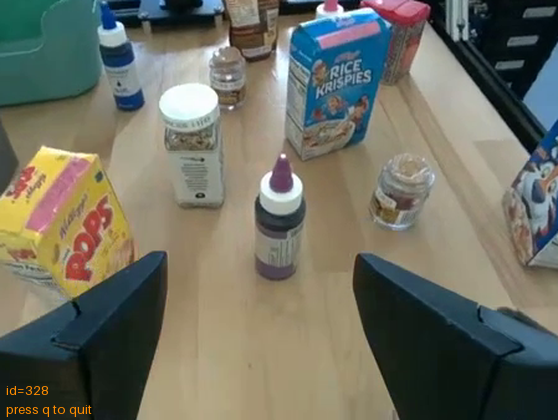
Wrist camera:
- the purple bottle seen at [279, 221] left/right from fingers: 3cm to the right.
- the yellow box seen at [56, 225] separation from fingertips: 16cm.
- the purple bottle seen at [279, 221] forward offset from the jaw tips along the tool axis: 15cm.
